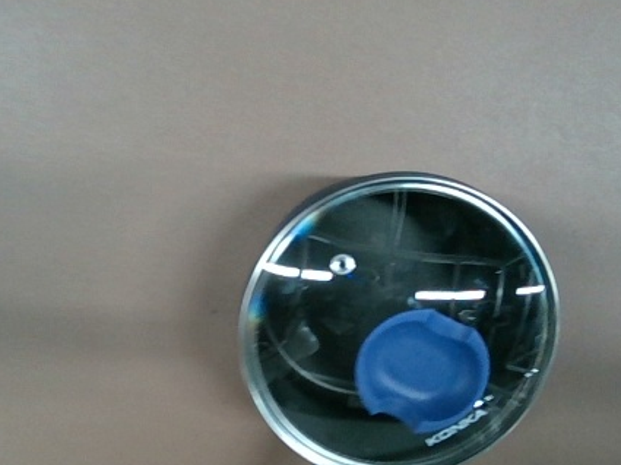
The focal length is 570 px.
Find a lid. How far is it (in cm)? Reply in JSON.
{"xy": [399, 318], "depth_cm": 25.1}
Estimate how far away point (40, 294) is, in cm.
37.7
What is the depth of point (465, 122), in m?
0.357
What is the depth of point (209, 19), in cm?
33.5
